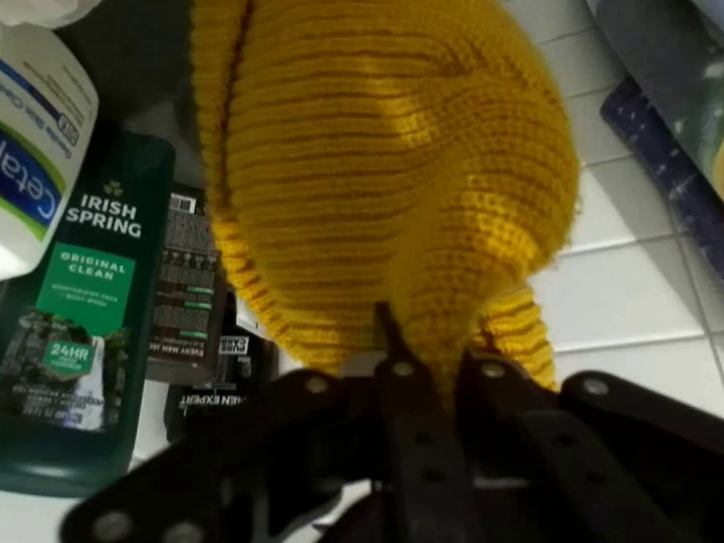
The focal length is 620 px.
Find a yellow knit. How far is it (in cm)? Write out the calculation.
Pixel: (370, 155)
Edge pixels: (206, 189), (578, 189)
Span in pixels = 578 - 206 = 372 px
Physical span ~ 9.7 cm
Depth = focal length * physical span / span in pixels = 620 * 9.7 / 372 = 16.2 cm
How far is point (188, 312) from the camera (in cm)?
39.9
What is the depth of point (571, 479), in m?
0.088
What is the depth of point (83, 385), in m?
0.309
